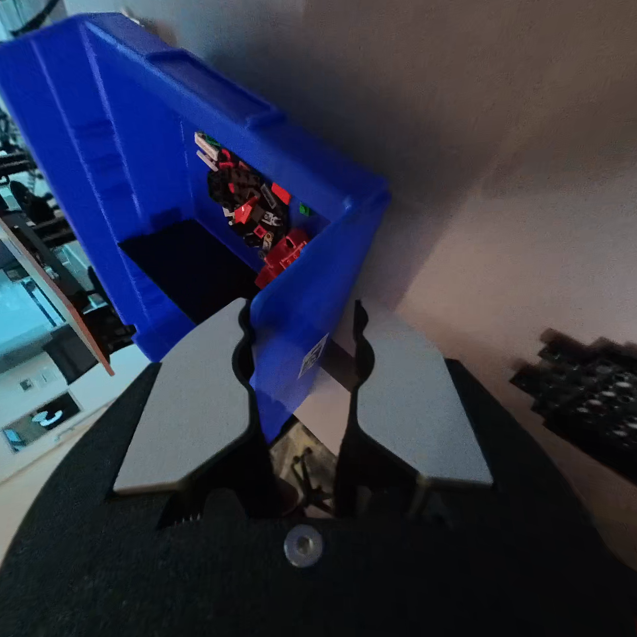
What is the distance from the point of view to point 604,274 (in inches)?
5.11

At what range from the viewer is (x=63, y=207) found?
22.7cm

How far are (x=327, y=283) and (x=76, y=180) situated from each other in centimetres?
20.5

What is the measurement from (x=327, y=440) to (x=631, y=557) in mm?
269

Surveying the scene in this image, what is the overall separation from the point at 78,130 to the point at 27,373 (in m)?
5.828

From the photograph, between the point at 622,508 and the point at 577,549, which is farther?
the point at 622,508

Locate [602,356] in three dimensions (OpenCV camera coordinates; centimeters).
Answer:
(11.7, 1.6, 13.9)

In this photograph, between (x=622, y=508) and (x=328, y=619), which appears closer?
(x=328, y=619)

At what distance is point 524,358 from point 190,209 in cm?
28.9

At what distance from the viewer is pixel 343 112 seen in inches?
6.53

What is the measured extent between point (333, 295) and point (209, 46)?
179 millimetres

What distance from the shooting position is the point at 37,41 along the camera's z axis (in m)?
0.165

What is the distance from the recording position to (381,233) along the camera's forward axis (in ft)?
0.616

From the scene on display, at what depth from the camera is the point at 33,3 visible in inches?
69.38

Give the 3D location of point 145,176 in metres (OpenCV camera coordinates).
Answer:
(-0.139, -0.113, 0.250)

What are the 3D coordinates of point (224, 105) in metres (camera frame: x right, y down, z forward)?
(-0.042, -0.094, 0.140)

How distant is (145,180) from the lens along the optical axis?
9.96 inches

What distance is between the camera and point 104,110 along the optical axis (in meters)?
0.206

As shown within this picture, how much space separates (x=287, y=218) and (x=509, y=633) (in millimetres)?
216

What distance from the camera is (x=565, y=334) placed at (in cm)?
15.0
